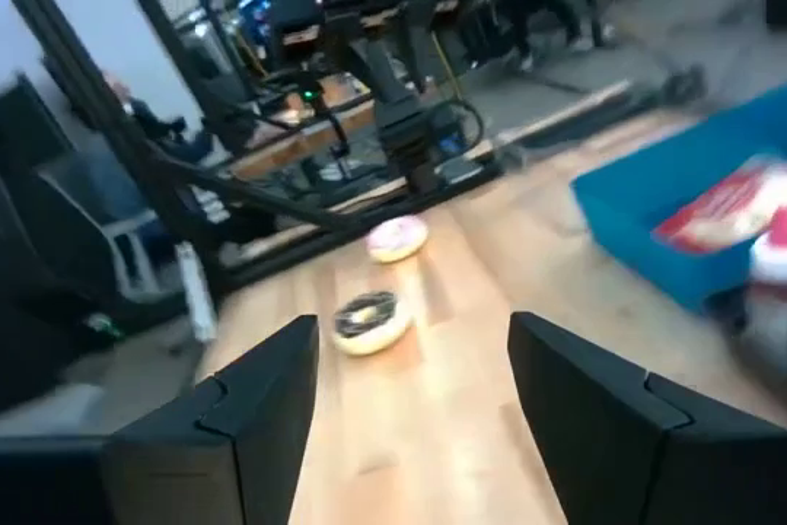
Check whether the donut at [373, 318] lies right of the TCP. No
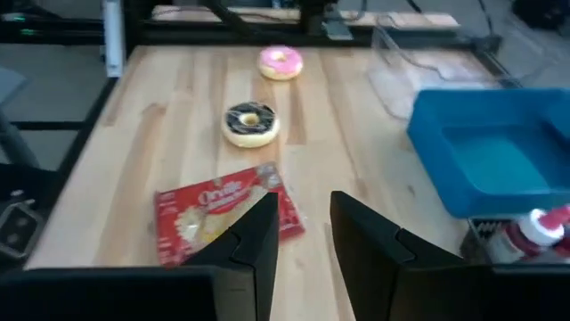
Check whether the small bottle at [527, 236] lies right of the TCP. Yes
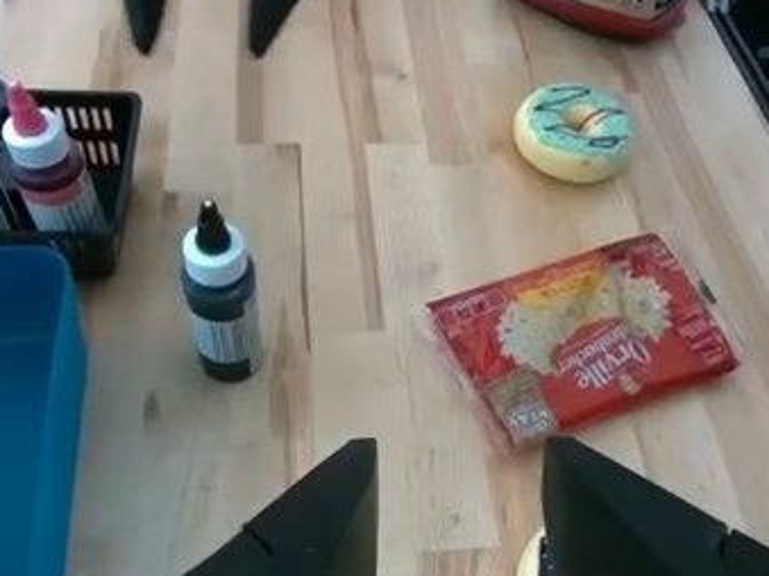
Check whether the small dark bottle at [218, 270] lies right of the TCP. No
